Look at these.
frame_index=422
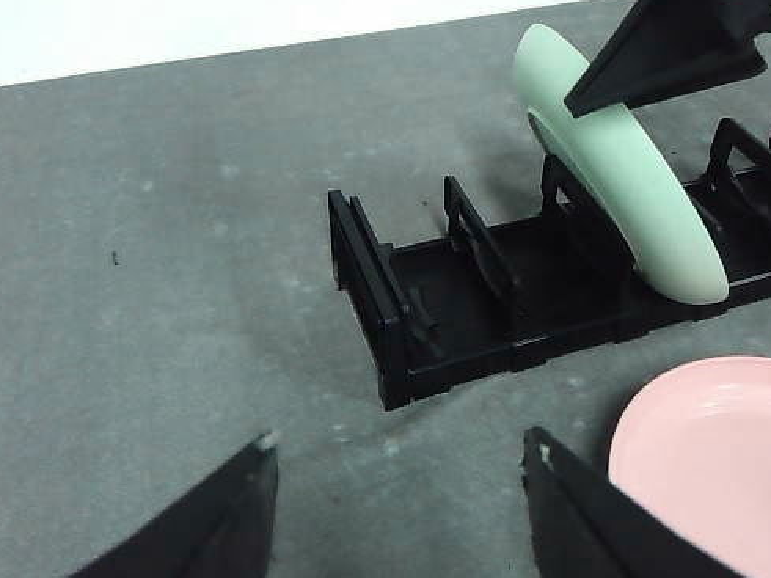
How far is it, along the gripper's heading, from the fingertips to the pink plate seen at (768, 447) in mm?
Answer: 239
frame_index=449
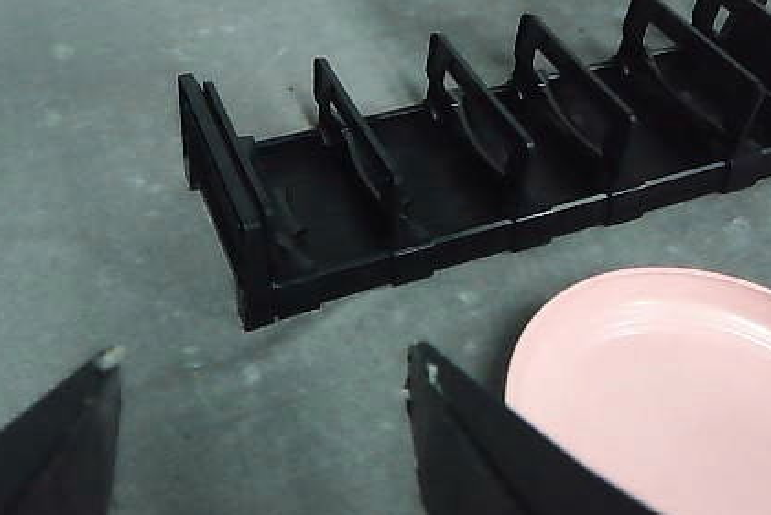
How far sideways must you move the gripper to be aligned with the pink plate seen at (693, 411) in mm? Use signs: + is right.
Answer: +196
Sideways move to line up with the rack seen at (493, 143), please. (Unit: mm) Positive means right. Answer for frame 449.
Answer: +126
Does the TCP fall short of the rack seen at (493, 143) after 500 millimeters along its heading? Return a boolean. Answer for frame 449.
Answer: False
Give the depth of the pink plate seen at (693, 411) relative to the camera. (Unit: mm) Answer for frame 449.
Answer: 387
